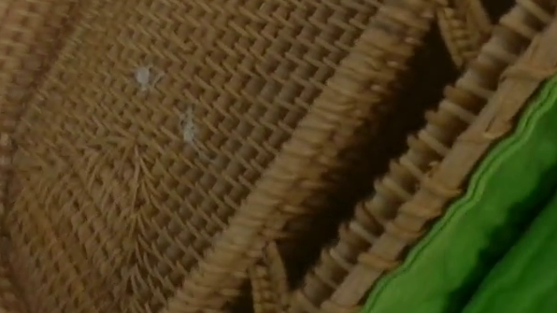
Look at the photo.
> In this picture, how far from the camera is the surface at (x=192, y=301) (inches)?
8.6 in.
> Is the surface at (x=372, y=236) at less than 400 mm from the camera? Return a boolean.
True
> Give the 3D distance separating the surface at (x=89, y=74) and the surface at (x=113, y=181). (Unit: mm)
48 mm.
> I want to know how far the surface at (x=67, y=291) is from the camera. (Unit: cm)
30.8 cm.
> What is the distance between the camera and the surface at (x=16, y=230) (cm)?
34.4 cm.
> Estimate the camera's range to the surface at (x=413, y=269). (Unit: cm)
16.6 cm.
